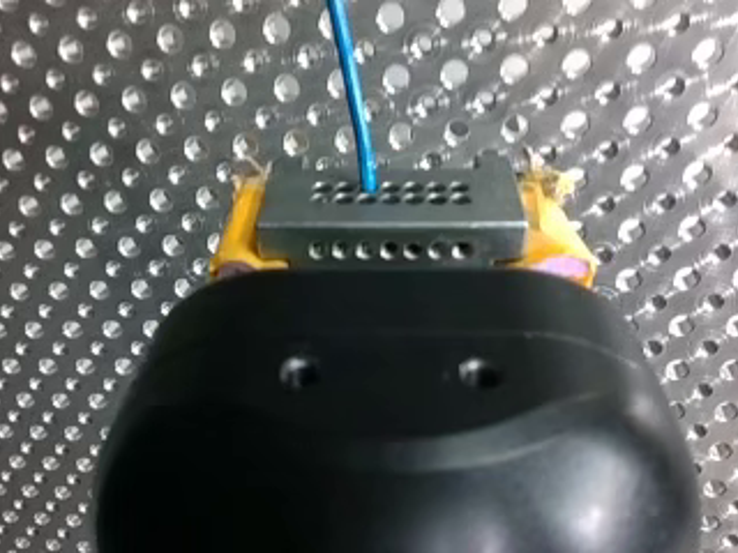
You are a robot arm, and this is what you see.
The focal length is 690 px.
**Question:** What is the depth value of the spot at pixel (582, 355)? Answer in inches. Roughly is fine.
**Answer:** 3in.

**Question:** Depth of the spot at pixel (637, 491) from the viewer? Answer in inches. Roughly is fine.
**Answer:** 3in.

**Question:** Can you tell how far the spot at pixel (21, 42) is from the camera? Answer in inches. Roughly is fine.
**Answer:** 10in.

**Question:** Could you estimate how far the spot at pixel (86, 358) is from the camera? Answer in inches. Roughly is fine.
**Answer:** 13in.

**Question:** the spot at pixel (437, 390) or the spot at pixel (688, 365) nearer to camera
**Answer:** The spot at pixel (437, 390).

